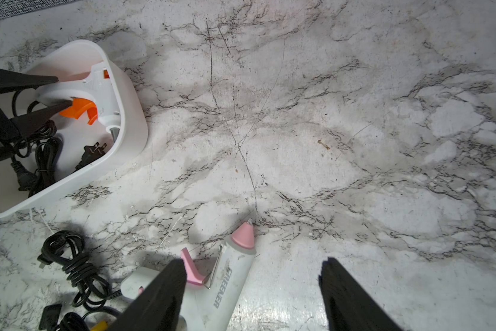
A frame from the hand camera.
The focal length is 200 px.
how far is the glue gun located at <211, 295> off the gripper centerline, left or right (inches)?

2 inches to the left

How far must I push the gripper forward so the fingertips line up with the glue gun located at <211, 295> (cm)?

8 centimeters

